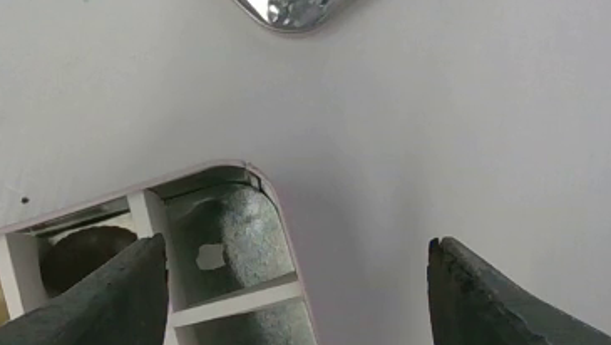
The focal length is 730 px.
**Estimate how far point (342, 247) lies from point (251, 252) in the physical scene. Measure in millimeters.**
36 mm

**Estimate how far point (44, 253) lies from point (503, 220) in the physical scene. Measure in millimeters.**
174 mm

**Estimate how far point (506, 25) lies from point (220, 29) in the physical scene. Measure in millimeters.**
119 mm

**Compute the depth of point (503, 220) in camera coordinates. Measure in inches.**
11.4 in

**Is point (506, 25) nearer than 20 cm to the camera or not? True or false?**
false

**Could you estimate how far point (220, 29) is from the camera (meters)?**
0.298 m

